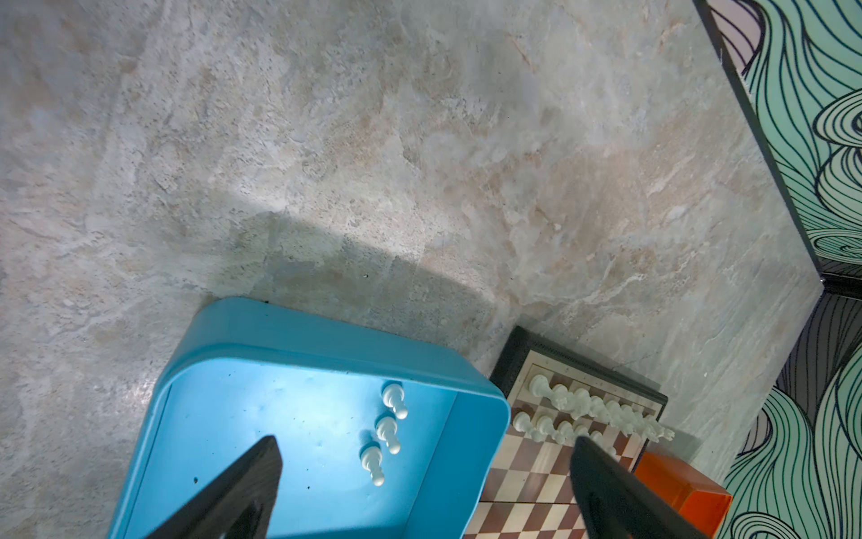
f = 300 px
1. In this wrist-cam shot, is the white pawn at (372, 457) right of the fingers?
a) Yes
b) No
b
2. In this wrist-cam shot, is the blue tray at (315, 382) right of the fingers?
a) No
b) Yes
a
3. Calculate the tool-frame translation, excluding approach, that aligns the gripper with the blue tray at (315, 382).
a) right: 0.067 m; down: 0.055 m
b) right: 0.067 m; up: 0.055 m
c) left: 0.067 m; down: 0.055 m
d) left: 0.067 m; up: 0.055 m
c
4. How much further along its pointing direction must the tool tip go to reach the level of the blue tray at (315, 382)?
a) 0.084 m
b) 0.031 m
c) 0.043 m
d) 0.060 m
a
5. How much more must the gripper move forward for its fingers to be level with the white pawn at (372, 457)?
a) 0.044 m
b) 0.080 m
b
